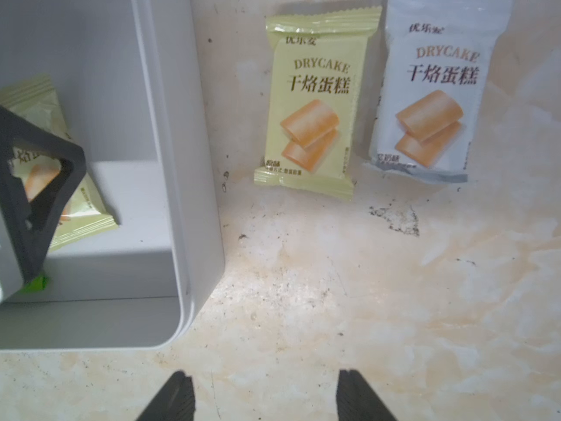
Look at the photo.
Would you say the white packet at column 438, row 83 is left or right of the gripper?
right
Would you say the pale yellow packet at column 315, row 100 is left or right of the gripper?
right
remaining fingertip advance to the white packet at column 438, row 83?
3.3 in
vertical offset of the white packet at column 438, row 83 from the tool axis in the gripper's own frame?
2.9 in up
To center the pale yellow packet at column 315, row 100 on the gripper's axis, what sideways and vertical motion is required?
0.9 in to the right, 2.6 in up
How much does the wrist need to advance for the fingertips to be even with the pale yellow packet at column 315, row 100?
3.5 in
